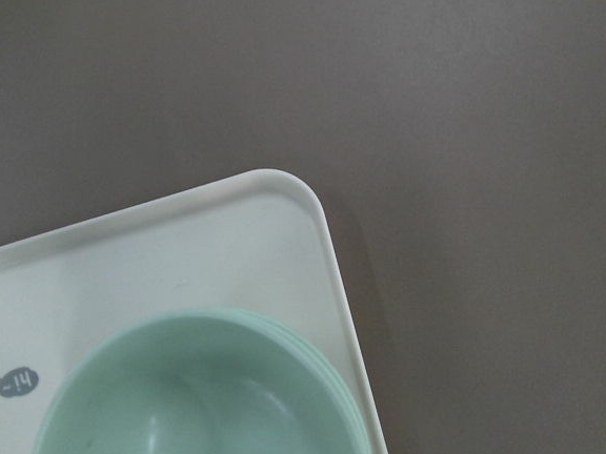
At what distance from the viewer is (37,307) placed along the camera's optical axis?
11.47 inches

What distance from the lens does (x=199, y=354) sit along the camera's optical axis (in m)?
0.234

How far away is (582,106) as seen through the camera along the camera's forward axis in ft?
0.841

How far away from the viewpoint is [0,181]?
1.020ft

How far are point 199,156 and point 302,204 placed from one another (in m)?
0.071

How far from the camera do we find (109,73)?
1.014 ft

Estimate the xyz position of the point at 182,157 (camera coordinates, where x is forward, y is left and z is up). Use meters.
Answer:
(0.291, 0.072, 0.042)

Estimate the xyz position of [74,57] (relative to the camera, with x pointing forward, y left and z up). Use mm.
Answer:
(316, 149, 111)

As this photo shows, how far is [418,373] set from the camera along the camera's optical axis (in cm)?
25.0

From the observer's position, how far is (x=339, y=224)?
0.269m

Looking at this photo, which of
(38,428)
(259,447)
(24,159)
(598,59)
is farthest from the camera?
(24,159)

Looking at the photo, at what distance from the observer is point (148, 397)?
23.8 cm

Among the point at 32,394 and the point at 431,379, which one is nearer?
the point at 431,379

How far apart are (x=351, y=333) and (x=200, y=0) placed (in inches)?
8.82

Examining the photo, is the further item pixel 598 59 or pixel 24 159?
pixel 24 159

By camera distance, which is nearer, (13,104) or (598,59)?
(598,59)

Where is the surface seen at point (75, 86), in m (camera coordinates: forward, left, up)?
(0.312, 0.147, 0.090)

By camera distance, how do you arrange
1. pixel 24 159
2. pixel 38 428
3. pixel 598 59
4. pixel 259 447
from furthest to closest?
pixel 24 159, pixel 38 428, pixel 598 59, pixel 259 447

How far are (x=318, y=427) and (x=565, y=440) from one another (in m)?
0.119

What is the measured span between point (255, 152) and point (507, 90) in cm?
14.4

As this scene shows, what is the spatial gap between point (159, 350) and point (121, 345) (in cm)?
1.7

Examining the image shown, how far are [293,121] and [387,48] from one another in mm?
68

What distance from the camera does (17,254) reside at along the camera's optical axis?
0.297 meters
